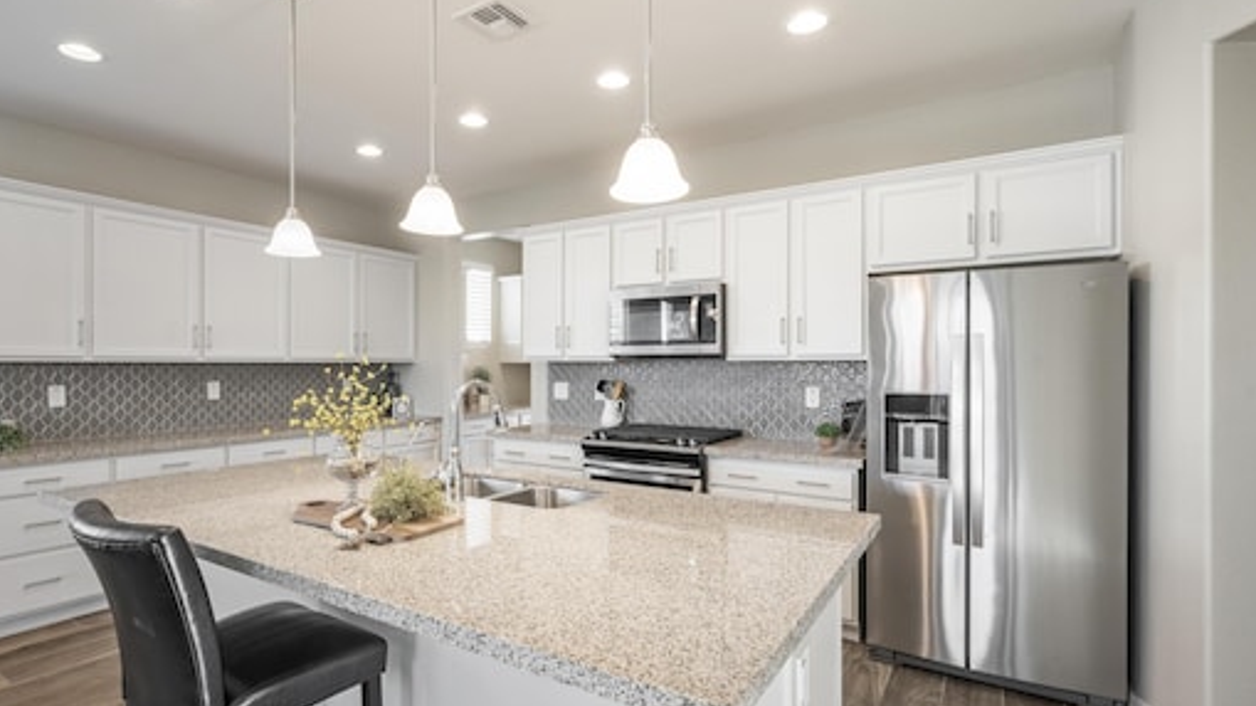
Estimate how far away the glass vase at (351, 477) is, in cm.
192.3
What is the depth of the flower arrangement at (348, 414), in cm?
197.3
